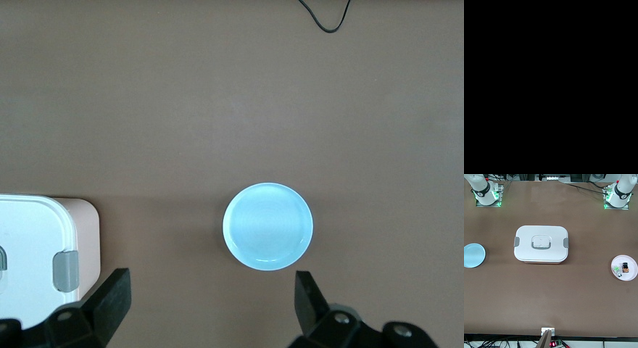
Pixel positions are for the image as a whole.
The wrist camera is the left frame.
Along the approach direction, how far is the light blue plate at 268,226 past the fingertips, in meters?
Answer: 0.417 meters.
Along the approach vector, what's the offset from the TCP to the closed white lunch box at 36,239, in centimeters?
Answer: The closed white lunch box at 36,239: 27.9 centimeters.
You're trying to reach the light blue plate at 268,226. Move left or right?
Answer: Right for the light blue plate at 268,226.
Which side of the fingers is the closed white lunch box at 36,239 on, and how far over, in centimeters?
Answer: Roughly 30.3 centimeters to the left for the closed white lunch box at 36,239.
